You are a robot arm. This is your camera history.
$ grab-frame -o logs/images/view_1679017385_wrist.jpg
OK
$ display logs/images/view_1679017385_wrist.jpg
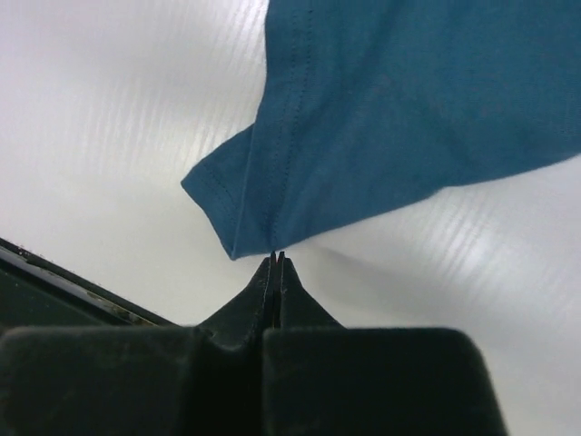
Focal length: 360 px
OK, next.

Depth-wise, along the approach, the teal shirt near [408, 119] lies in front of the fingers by 5.3 cm.
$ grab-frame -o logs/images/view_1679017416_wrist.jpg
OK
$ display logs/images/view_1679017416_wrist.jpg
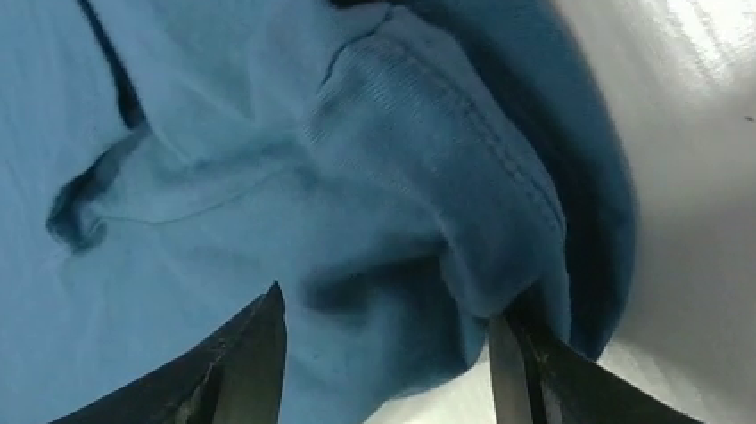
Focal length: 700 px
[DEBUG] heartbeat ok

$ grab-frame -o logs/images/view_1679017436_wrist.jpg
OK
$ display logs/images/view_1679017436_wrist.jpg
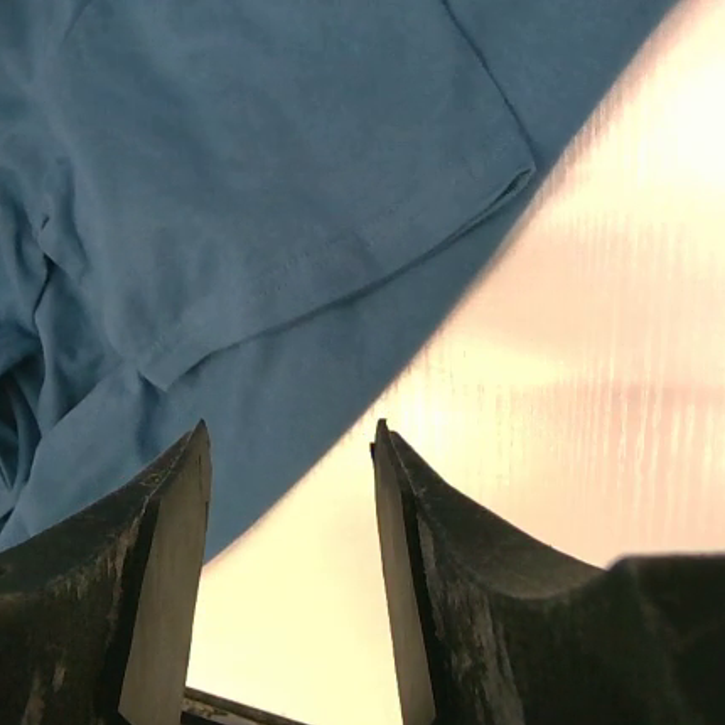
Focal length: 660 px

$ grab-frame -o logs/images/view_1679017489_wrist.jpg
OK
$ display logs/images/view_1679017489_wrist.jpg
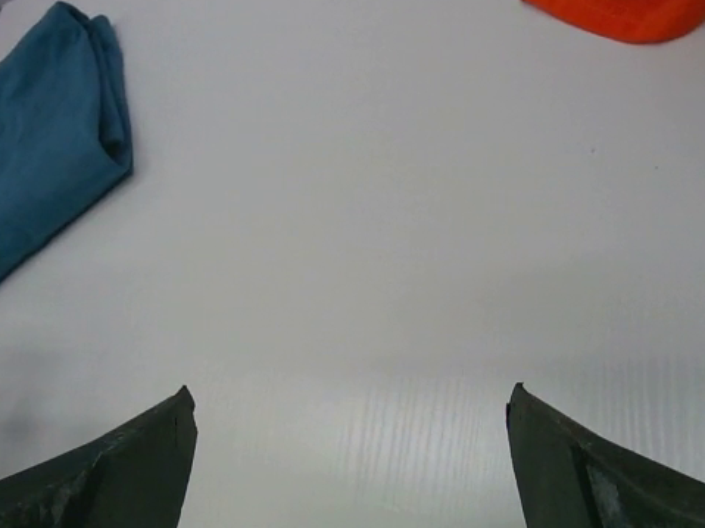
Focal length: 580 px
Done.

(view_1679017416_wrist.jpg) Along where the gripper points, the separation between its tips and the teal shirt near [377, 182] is 1.7 cm.
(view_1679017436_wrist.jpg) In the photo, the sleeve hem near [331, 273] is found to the right of the gripper.
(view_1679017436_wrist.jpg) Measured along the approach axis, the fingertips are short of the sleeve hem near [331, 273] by 10.6 cm.
